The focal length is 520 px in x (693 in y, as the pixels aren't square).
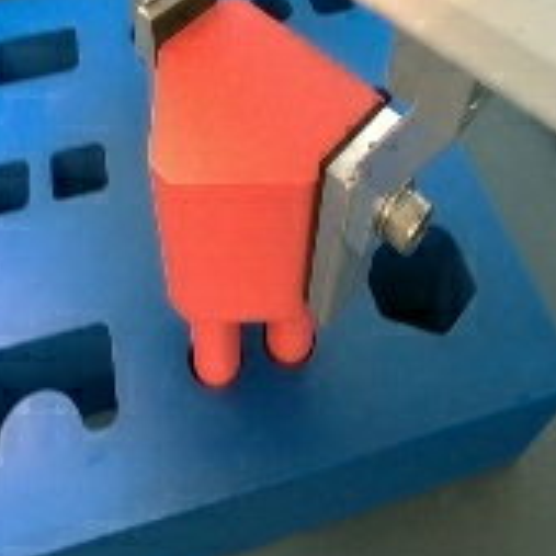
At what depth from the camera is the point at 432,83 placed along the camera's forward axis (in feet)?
0.322

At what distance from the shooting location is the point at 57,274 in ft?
0.623

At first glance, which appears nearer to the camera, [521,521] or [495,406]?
[495,406]

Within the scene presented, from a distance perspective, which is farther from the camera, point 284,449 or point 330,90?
point 284,449

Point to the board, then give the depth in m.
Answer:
[116,284], 0.190 m

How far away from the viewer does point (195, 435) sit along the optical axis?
0.540 ft

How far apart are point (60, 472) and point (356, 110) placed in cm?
12.0

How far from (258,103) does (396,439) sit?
0.308 ft

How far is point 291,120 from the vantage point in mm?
123

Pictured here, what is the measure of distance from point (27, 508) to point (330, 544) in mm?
114

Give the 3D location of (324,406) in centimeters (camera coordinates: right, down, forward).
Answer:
(1.5, 3.2, 17.3)

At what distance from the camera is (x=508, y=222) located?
0.944 ft

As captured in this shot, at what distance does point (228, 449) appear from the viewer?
164 millimetres

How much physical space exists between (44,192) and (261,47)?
119mm

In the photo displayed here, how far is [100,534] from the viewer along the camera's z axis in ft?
0.484

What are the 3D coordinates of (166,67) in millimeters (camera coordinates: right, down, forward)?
(-29, -41, 133)

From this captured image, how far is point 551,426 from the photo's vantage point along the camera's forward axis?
23.3 cm

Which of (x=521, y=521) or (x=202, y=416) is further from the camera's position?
(x=521, y=521)
